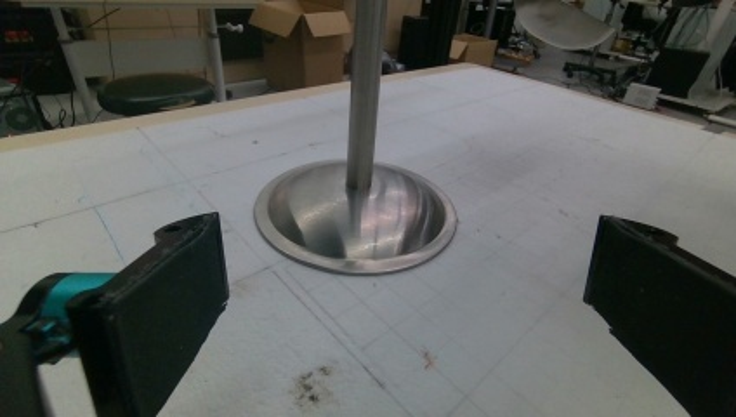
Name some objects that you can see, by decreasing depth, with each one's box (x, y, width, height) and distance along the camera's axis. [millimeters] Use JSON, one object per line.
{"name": "cardboard box", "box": [250, 0, 101, 90], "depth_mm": 1967}
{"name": "metal pole", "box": [50, 7, 45, 115], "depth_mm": 1392}
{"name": "green round stool", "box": [97, 73, 118, 43], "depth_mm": 1030}
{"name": "metal bowl", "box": [255, 162, 202, 113], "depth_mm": 266}
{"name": "metal pole", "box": [345, 0, 42, 191], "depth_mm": 265}

